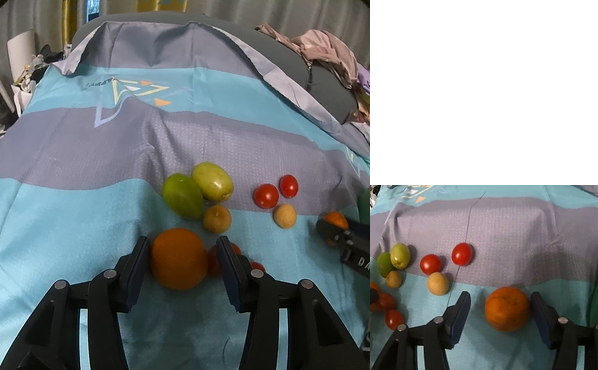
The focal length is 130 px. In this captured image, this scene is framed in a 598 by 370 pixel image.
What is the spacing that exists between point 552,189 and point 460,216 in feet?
0.72

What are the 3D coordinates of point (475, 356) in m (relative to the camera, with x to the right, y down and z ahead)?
(-0.012, 0.084, 0.121)

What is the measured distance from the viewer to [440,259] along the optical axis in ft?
0.55

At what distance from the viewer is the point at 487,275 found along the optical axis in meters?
0.16

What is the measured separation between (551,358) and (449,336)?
0.10 m

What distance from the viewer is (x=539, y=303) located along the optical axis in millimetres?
94

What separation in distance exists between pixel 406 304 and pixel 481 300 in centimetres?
10.9

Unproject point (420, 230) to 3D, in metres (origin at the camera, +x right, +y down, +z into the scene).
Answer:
(-0.108, -0.073, 0.193)

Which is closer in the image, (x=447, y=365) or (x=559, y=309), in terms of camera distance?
(x=447, y=365)

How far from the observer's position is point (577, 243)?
0.13 meters

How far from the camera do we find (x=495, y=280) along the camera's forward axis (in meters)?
0.15

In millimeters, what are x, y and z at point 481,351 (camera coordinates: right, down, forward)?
(-5, 77, 123)

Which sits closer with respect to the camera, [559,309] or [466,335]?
[559,309]

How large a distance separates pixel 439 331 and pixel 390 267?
162mm

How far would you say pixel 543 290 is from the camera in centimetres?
11.6

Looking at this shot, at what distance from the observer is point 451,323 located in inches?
3.17

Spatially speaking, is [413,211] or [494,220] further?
[413,211]

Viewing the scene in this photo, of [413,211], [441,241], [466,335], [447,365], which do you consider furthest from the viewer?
[413,211]

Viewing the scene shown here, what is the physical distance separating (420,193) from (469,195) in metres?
0.17

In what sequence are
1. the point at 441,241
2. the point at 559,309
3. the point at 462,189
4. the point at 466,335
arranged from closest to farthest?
the point at 559,309
the point at 466,335
the point at 441,241
the point at 462,189

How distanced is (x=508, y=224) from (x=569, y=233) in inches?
3.18

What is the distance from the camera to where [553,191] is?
0.21 m

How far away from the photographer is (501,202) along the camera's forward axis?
0.586 ft
